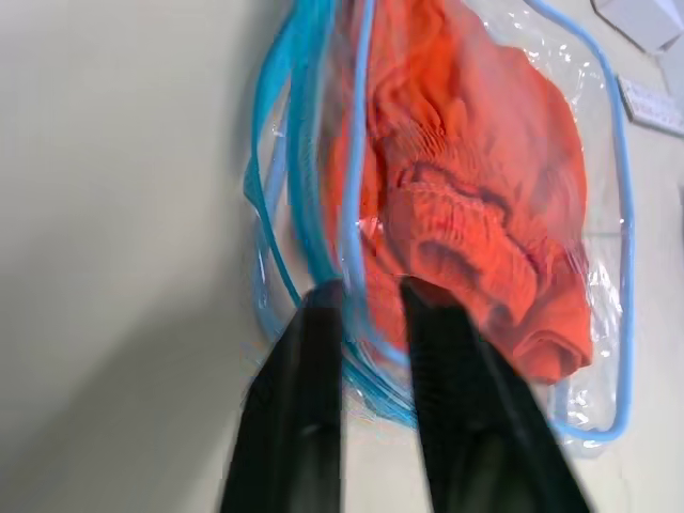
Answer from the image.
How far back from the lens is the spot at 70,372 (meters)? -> 0.104 m or so.
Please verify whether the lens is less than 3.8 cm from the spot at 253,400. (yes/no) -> No.
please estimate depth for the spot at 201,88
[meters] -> Roughly 0.150 m from the viewpoint.
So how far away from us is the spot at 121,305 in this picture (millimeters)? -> The camera is 115 mm from the spot at 121,305.
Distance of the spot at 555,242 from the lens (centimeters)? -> I'd say 17.3 cm.
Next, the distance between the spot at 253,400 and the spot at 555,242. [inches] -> Around 5.9 in, point to point.
